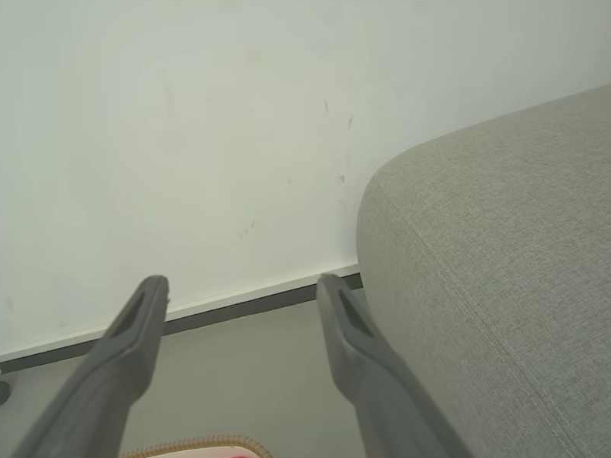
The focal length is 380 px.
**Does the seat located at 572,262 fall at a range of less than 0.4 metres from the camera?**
Yes

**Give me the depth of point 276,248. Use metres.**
0.736

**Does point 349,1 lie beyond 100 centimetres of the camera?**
No

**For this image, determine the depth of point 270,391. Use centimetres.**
62.7

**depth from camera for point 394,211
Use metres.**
0.438

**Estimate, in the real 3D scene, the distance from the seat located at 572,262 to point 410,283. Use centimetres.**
13.3

